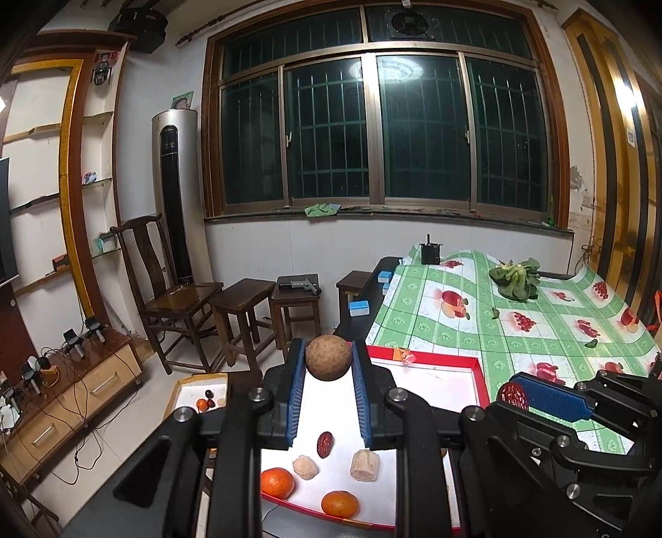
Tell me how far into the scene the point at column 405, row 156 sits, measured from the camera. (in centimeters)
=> Looks like 144.9 centimeters.
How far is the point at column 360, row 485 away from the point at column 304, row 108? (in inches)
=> Best guess: 77.9 inches.
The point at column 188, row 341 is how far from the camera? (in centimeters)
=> Around 156.4 centimeters.
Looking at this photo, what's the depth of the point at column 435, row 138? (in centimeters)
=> Depth: 134.8 centimeters.
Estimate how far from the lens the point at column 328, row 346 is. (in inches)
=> The depth is 4.2 inches.
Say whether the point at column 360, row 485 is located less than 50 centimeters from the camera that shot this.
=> Yes
